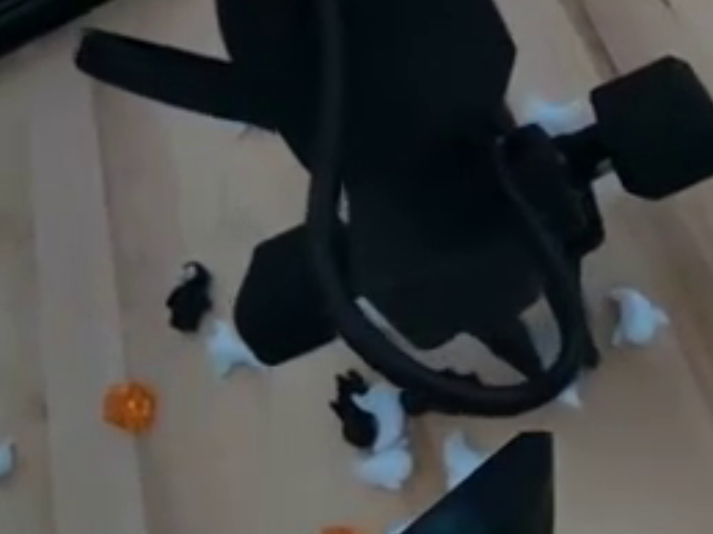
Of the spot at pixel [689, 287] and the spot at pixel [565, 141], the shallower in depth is the spot at pixel [565, 141].
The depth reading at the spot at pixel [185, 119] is 54.9 cm.
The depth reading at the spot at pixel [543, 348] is 37.8 cm.
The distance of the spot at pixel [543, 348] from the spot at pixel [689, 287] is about 6.8 cm.
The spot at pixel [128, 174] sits 54.7 cm from the camera.
